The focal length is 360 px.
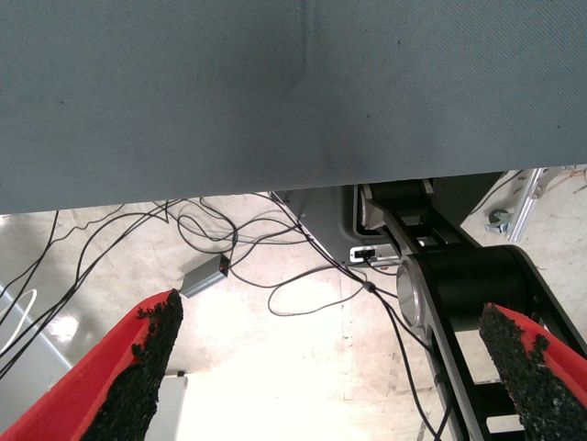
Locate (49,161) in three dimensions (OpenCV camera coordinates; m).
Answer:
(-0.139, -0.035, 0.195)

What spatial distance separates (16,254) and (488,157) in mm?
1593

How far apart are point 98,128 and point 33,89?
1.25 inches

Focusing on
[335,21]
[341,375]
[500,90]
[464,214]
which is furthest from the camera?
[341,375]

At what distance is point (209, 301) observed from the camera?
154.8 cm

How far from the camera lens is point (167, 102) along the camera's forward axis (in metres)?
0.18

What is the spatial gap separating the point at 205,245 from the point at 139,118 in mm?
1217

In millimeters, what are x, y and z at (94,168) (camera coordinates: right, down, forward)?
(-116, -31, 200)

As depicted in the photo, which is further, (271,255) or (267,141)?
(271,255)

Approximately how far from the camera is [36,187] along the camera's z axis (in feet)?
0.67

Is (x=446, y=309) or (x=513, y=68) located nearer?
(x=513, y=68)

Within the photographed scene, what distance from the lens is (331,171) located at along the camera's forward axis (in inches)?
8.32

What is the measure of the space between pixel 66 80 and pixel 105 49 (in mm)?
26

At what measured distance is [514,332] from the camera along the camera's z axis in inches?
3.29

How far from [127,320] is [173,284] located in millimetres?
1498

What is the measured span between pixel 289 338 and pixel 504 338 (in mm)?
1732

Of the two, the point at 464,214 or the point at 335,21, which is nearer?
the point at 335,21

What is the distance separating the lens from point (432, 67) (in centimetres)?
17.9

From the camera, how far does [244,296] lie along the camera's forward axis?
153.9cm

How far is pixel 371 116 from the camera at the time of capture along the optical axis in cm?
19.3

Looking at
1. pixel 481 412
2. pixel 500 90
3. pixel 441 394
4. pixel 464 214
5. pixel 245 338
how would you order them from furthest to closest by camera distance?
pixel 245 338 > pixel 464 214 > pixel 441 394 > pixel 481 412 > pixel 500 90

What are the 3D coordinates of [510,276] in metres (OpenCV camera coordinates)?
(0.292, 0.072, 0.490)

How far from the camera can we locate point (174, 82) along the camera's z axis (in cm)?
17.4
